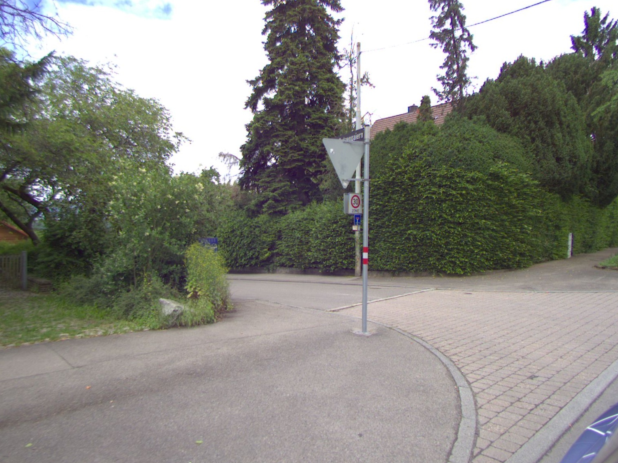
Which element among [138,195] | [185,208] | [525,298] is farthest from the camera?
[525,298]

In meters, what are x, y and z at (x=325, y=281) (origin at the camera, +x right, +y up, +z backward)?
(0.65, -1.95, -16.29)

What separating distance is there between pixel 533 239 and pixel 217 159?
16.8m

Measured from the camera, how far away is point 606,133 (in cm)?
2092

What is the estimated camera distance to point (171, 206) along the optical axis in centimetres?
806

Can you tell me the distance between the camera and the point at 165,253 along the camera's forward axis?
8132 mm

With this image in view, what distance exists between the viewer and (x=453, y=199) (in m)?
14.9

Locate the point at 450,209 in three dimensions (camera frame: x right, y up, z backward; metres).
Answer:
(5.00, 0.74, -14.86)

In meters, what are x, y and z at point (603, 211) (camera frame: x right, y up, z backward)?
(15.65, 1.01, -23.03)

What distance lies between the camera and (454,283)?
13.4 metres

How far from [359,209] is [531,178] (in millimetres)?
6250

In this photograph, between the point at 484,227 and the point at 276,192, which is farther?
the point at 276,192

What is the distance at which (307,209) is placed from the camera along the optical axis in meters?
20.3

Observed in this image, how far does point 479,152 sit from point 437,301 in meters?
7.13

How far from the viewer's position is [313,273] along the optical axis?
19217 mm

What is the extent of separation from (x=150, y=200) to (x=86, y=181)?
13.0 feet

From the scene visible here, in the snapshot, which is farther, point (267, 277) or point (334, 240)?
point (267, 277)

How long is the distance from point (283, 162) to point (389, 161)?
7214 mm

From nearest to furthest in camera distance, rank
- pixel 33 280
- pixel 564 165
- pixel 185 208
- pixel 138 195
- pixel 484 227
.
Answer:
pixel 138 195, pixel 185 208, pixel 33 280, pixel 484 227, pixel 564 165

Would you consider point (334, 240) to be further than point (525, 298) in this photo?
Yes

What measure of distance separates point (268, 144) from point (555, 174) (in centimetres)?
1295

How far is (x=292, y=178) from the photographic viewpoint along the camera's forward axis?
22.6 meters

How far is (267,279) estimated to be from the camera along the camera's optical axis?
18.9 meters
